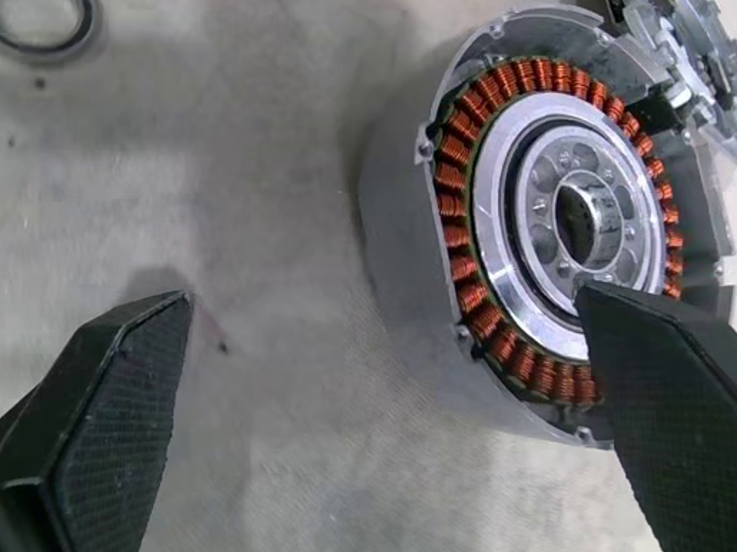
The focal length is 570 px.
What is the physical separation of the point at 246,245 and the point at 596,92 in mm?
97

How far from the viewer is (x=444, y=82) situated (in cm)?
11.6

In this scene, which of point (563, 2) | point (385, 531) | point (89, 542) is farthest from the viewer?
point (563, 2)

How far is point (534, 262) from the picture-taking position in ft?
0.42

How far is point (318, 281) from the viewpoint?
125mm

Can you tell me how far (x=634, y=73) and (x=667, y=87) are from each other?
0.043ft

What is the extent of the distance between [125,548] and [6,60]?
8.7cm

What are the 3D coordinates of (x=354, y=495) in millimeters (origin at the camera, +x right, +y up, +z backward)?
(-3, -48, -125)

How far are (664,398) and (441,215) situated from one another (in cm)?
5.7

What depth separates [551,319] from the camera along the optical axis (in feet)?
0.42

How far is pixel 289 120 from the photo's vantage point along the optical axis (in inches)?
5.01

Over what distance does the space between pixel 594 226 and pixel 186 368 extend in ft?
0.35

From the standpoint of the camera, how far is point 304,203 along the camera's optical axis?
126mm

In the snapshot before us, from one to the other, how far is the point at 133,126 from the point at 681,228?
0.15 meters

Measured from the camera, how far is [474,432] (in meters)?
0.14

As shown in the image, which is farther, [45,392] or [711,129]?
[711,129]

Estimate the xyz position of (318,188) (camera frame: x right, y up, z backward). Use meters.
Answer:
(-0.011, 0.020, -0.128)

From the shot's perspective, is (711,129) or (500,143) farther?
(711,129)

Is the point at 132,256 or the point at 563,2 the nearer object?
the point at 132,256

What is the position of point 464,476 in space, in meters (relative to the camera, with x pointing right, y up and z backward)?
(0.023, -0.049, -0.141)

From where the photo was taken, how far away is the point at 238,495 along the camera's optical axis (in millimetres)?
111

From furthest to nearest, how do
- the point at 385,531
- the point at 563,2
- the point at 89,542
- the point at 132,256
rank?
the point at 563,2 → the point at 385,531 → the point at 132,256 → the point at 89,542

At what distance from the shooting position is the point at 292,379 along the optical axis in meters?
0.12
